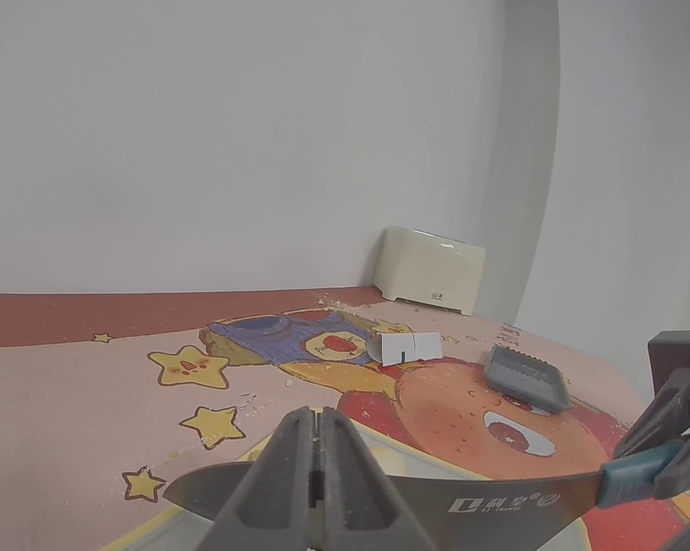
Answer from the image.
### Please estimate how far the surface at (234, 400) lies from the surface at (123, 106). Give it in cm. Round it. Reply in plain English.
From the surface at (234, 400) to the surface at (123, 106) it is 29 centimeters.

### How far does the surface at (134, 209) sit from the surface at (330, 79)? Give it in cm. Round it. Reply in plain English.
The real-world distance between the surface at (330, 79) and the surface at (134, 209) is approximately 36 centimeters.

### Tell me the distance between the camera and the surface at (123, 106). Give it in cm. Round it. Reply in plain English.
The range from the camera to the surface at (123, 106) is 22 centimeters.

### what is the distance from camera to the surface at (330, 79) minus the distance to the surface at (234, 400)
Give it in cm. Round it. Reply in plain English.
Along the optical axis, the surface at (330, 79) is offset behind the surface at (234, 400) by 24 centimeters.

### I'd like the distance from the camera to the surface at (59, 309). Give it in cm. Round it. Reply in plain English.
The camera's distance to the surface at (59, 309) comes out to 20 centimeters.

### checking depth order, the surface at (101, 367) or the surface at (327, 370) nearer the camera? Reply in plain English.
In the depth comparison of the surface at (101, 367) and the surface at (327, 370), the closer one is the surface at (101, 367).

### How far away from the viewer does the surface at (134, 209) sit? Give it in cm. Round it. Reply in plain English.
From the viewpoint of this photo, the surface at (134, 209) is 27 centimeters away.

